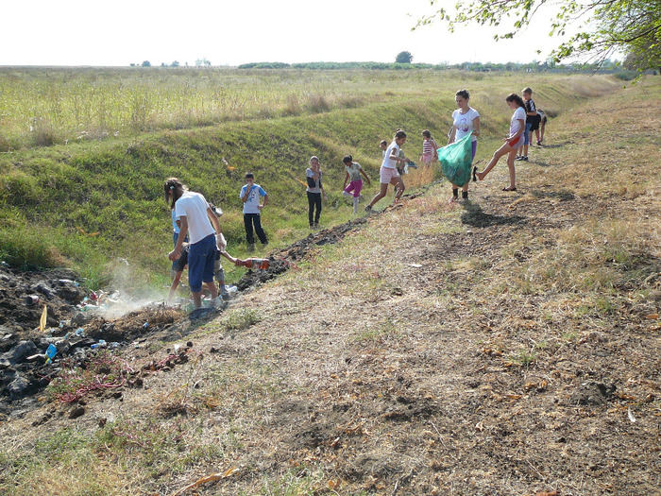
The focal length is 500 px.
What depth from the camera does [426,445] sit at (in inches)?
138

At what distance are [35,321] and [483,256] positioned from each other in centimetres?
631

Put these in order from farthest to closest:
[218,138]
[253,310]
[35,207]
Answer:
[218,138] > [35,207] > [253,310]

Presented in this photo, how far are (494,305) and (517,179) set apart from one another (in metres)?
6.23

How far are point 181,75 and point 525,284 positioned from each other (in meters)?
42.1

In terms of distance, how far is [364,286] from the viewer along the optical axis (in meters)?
6.47

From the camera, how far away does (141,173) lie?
489 inches

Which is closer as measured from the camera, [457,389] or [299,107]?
[457,389]

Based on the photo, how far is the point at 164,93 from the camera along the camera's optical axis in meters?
19.5

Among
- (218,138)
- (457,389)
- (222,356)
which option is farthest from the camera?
(218,138)

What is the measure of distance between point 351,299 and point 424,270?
1144 millimetres

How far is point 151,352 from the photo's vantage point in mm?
5664

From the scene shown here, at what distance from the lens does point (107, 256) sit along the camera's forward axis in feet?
32.6

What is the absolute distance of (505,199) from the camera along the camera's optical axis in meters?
9.16

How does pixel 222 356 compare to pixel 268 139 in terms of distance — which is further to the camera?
pixel 268 139

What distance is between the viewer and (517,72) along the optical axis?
3145 inches

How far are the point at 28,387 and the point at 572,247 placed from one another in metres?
6.28

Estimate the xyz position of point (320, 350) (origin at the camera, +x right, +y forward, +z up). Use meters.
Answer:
(-0.10, 5.04, -1.03)

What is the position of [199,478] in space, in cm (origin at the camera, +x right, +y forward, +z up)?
(-93, 353, -164)

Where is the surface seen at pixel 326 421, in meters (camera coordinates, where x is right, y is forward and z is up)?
(-0.03, 3.93, -1.38)

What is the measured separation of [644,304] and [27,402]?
6.04m

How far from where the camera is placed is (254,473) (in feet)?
11.5

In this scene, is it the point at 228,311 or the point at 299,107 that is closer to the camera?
the point at 228,311
